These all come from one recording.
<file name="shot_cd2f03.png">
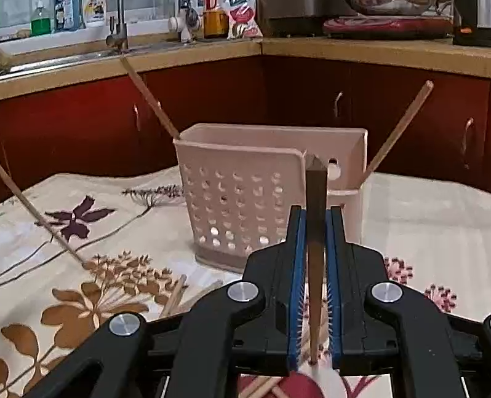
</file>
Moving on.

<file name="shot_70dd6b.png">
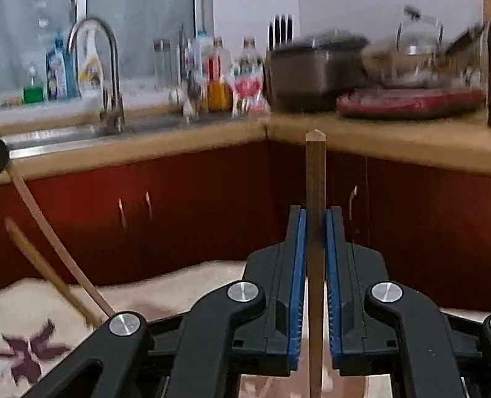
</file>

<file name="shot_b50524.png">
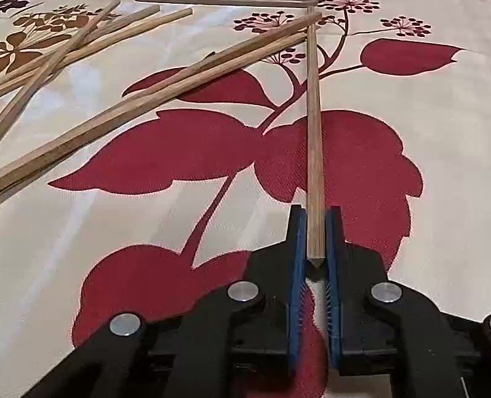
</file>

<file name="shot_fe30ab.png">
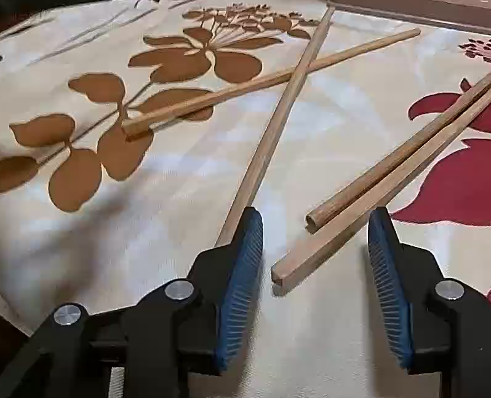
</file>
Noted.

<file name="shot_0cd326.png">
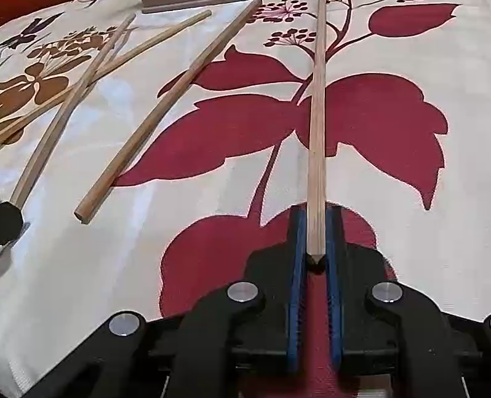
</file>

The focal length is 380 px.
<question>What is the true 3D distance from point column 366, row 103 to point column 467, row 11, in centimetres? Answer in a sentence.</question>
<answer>From point column 366, row 103 to point column 467, row 11 it is 14.5 centimetres.</answer>
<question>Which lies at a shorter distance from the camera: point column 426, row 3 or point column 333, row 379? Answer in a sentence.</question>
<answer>Of point column 426, row 3 and point column 333, row 379, the lower depth value goes to point column 333, row 379.</answer>
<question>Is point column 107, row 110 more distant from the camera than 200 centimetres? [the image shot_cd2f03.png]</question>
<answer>No</answer>
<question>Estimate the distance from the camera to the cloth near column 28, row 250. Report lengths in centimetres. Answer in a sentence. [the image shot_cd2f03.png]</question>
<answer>In camera coordinates, the cloth near column 28, row 250 has a depth of 47.0 centimetres.</answer>
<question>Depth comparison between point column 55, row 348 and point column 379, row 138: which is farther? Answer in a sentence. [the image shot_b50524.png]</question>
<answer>Comparing how far point column 55, row 348 and point column 379, row 138 are from the camera, the farther is point column 379, row 138.</answer>
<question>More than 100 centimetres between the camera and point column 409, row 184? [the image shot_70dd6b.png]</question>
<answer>No</answer>
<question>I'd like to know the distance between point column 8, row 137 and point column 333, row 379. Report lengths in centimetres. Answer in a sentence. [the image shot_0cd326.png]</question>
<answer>The straight-line distance between point column 8, row 137 and point column 333, row 379 is 26.0 centimetres.</answer>
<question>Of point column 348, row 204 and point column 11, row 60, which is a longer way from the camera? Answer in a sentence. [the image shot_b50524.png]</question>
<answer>When point column 348, row 204 and point column 11, row 60 are compared by camera distance, the farther is point column 11, row 60.</answer>
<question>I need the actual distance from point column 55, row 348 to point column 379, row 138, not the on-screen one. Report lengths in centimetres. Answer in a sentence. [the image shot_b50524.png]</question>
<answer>In the real scene, point column 55, row 348 and point column 379, row 138 are separated by 15.9 centimetres, point to point.</answer>
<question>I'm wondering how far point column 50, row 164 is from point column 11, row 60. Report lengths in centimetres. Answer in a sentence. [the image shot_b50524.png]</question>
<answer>The distance from point column 11, row 60 to point column 50, row 164 is 16.7 centimetres.</answer>
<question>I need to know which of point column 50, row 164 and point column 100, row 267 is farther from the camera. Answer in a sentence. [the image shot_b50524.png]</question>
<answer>Ranking point column 50, row 164 and point column 100, row 267 by depth, the farther comes out as point column 50, row 164.</answer>
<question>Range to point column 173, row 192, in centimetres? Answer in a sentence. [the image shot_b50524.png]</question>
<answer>Judging by eye, point column 173, row 192 is 15.4 centimetres from the camera.</answer>
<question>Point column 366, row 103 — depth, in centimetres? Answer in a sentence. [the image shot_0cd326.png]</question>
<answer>The depth of point column 366, row 103 is 17.5 centimetres.</answer>
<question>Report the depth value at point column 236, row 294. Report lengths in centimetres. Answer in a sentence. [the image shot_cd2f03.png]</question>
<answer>The image puts point column 236, row 294 at a depth of 8.3 centimetres.</answer>
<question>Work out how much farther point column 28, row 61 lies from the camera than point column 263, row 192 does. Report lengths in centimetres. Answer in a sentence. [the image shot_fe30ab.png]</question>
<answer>The distance from the camera to point column 28, row 61 exceeds that to point column 263, row 192 by 15.4 centimetres.</answer>
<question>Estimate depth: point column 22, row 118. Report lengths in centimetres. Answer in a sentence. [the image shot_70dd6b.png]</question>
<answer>Seen from the camera, point column 22, row 118 lies at a depth of 117.4 centimetres.</answer>
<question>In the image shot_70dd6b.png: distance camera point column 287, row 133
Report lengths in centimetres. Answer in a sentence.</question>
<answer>Point column 287, row 133 appears at a camera distance of 94.0 centimetres.</answer>
